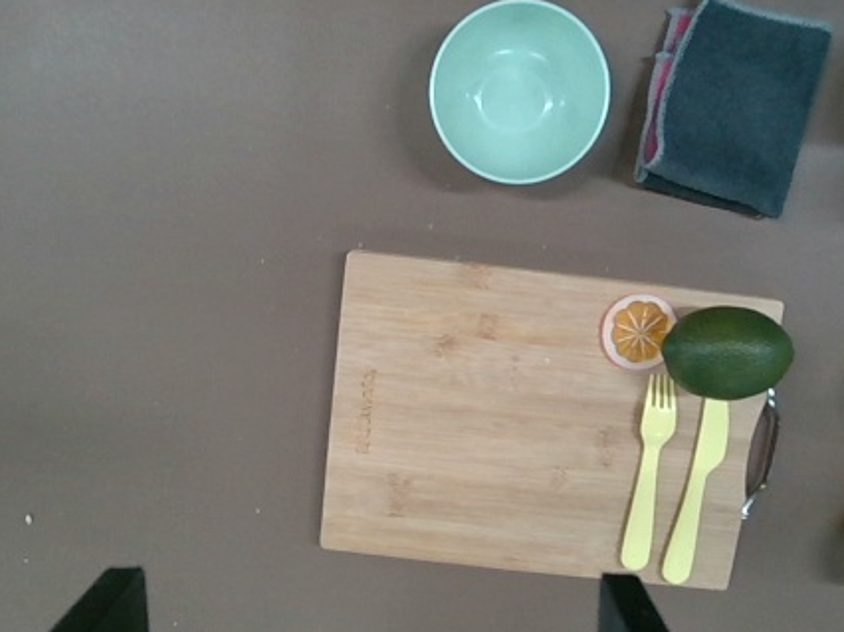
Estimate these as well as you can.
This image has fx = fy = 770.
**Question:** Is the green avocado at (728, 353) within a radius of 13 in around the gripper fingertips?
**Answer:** No

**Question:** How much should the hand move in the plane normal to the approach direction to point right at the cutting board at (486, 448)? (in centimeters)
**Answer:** The alignment correction needed for the cutting board at (486, 448) in the end effector's frame is 5.8 cm to the right and 9.5 cm down.

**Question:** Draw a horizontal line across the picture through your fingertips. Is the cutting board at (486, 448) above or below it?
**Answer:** In the picture, the cutting board at (486, 448) is above the fingertips.

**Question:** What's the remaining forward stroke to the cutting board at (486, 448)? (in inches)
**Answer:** Approx. 16.5 in.

